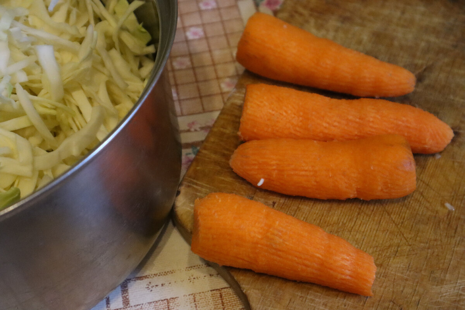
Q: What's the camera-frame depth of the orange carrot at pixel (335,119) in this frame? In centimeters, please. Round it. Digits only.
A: 43
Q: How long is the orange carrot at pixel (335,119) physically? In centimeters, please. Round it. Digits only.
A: 14
